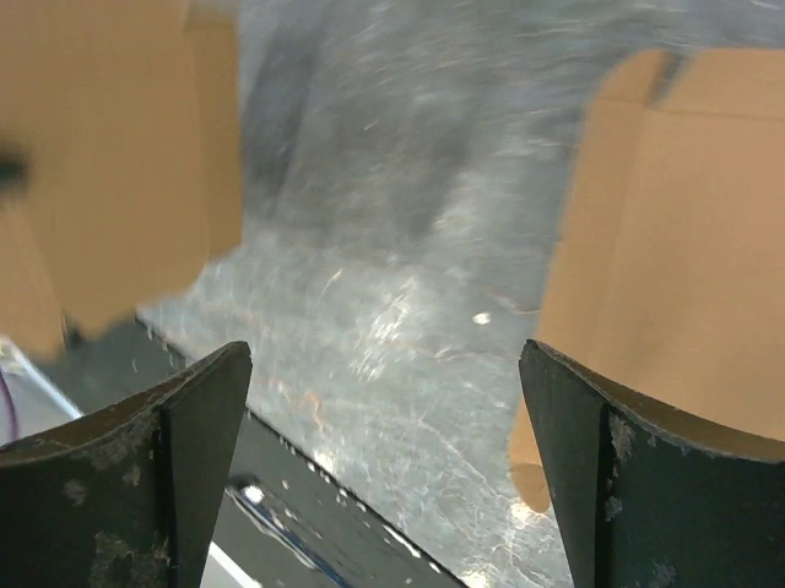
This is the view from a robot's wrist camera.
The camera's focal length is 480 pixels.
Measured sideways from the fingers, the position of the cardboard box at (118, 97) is 11 cm left.
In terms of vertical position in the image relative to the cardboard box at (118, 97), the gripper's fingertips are further down.
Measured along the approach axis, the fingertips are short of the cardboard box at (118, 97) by 11 cm.
